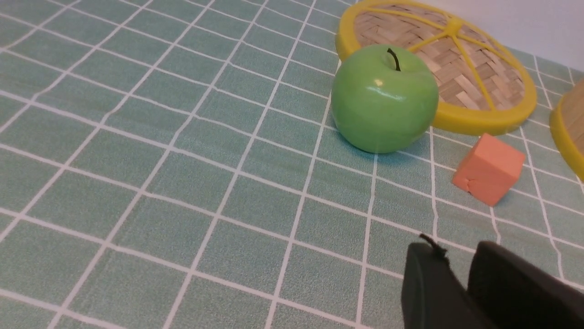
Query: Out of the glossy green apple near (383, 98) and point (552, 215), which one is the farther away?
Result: Point (552, 215)
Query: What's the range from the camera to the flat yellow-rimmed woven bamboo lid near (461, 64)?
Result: 0.404 m
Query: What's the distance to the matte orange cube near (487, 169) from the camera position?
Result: 0.306 m
